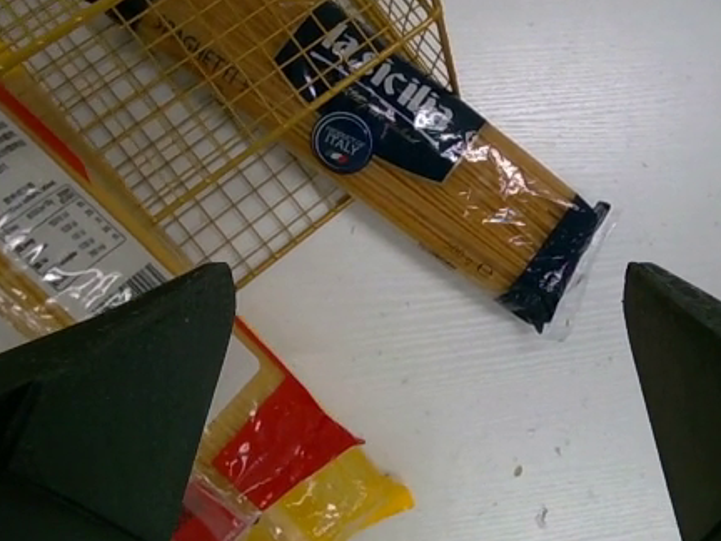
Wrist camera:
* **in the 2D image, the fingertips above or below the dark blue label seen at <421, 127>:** Below.
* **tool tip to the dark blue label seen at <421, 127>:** 18.4 centimetres.
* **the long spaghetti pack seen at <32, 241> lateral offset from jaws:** Left 14.0 centimetres.
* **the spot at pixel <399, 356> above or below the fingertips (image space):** Below.
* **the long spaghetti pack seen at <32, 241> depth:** 22.6 centimetres.
